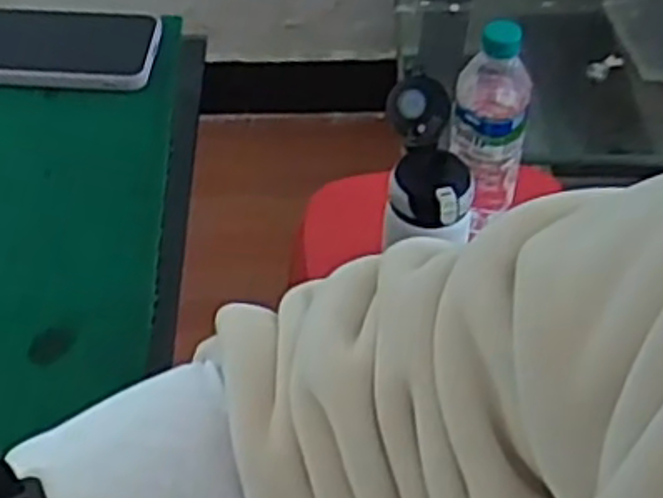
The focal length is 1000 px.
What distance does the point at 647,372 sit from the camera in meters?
0.280

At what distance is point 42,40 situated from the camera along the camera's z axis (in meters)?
0.646

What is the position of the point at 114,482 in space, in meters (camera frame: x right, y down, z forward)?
(-0.087, 0.094, 0.397)

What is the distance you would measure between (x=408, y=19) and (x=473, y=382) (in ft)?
3.290

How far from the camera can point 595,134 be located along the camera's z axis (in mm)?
1125

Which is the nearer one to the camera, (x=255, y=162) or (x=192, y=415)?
(x=192, y=415)

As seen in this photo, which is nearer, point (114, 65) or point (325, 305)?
point (325, 305)

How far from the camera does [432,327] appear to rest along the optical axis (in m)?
0.356

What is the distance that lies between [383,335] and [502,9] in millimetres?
1022

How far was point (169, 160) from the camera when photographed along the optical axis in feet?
1.998

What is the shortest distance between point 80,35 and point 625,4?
2.793 ft

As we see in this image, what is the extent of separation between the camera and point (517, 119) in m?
0.878

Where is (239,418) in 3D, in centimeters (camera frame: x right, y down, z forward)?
(-3.9, 7.2, 42.2)

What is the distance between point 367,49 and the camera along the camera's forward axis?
168.9cm

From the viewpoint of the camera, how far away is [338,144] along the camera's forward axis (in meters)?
1.713

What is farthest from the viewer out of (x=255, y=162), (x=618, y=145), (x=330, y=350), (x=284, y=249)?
(x=255, y=162)

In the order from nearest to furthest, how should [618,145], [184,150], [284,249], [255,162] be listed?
[184,150] → [618,145] → [284,249] → [255,162]

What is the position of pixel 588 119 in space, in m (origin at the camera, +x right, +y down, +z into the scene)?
(0.290, -0.147, 1.139)

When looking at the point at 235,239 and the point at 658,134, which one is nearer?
the point at 658,134

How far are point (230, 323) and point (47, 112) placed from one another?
0.858 feet

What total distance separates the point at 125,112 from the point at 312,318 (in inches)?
11.03

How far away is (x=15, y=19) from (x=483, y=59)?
15.80 inches

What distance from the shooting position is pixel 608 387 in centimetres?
30.3
